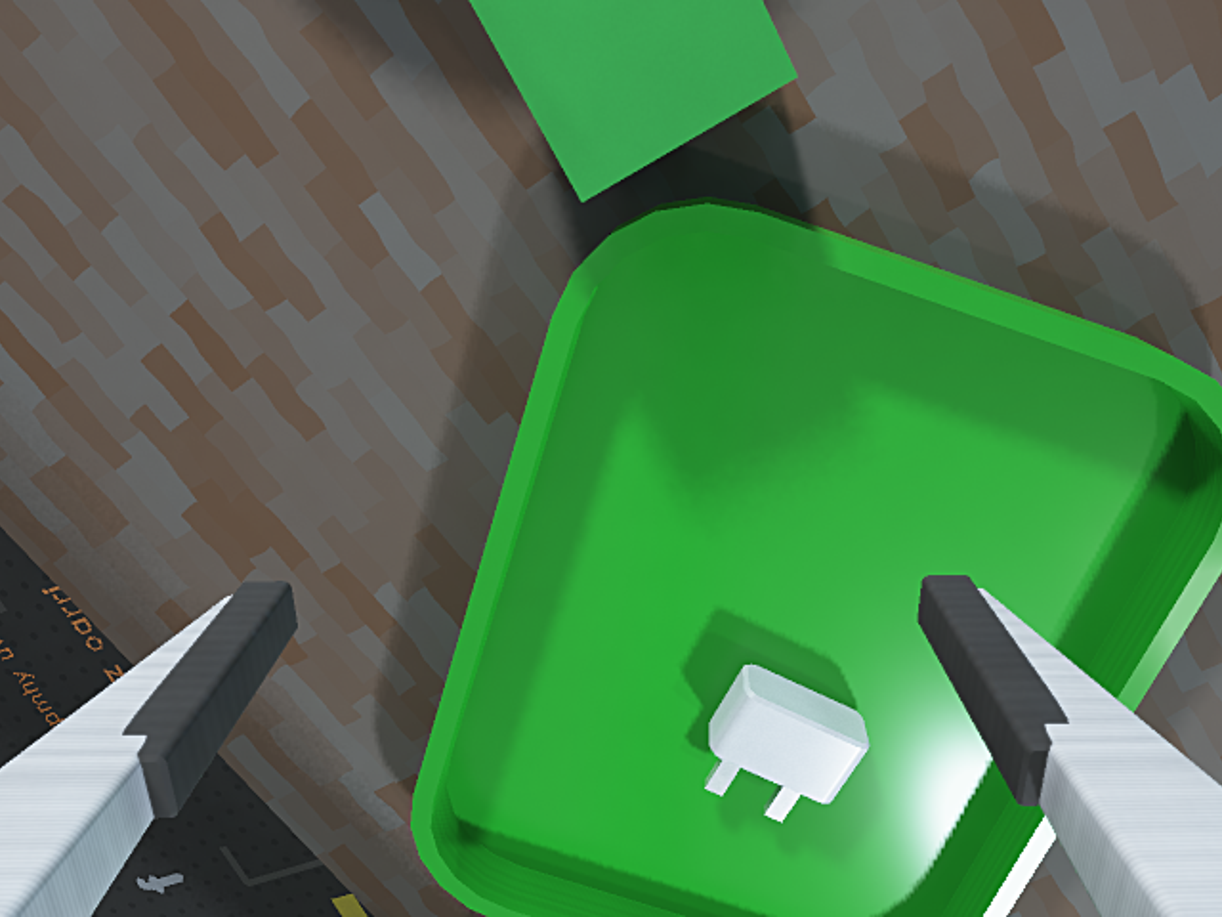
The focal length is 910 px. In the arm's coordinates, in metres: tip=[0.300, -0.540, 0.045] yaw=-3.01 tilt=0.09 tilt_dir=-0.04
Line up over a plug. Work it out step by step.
Plug: at (783, 740)
Going straight down, the gripper lands at: (662, 362)
Gap right in the image ≈ 0.039 m
Gap up in the image ≈ -0.113 m
Image right, in the arm's axes = (cos(yaw), sin(yaw)) = (cos(-3.01), sin(-3.01)) = (-0.991, -0.131)
Image up, in the arm's axes = (-sin(yaw), cos(yaw)) = (0.131, -0.991)
Move = gap right × image right + gap up × image up = 0.039 × (-0.991, -0.131) + (-0.113) × (0.131, -0.991) = (-0.053, 0.107) m
New position = tip + move = (0.300, -0.540) + (-0.053, 0.107) = (0.247, -0.433) m
Length of the move = √((-0.053)² + 0.107²) = 0.119 m
Lined up before the move (within 0.02 m)? 0.119 ≥ 0.02, so no
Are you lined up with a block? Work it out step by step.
Block: at (632, 73)
Going straight down, the gripper lands at: (662, 362)
Gap right in the image ≈ -0.004 m
Gap up in the image ≈ 0.074 m
Image right, in the arm's axes = (cos(yaw), sin(yaw)) = (cos(-3.01), sin(-3.01)) = (-0.991, -0.131)
Image up, in the arm's axes = (-sin(yaw), cos(yaw)) = (0.131, -0.991)
Move = gap right × image right + gap up × image up = -0.004 × (-0.991, -0.131) + 0.074 × (0.131, -0.991) = (0.014, -0.073) m
New position = tip + move = (0.300, -0.540) + (0.014, -0.073) = (0.314, -0.613) m
Length of the move = √(0.014² + (-0.073)²) = 0.074 m
Lined up (within 0.02 m)? 0.074 ≥ 0.02, so no
